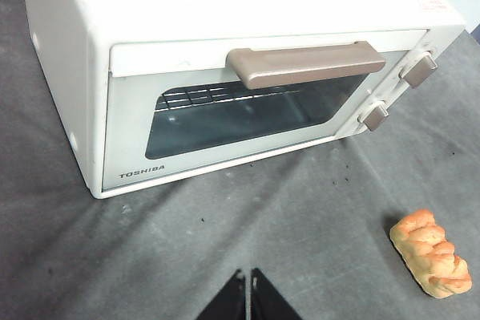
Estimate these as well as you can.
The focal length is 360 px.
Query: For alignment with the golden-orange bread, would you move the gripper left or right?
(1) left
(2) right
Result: (2)
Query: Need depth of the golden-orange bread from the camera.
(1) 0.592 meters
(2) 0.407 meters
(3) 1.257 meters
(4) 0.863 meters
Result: (2)
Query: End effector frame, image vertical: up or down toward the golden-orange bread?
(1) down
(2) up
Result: (1)
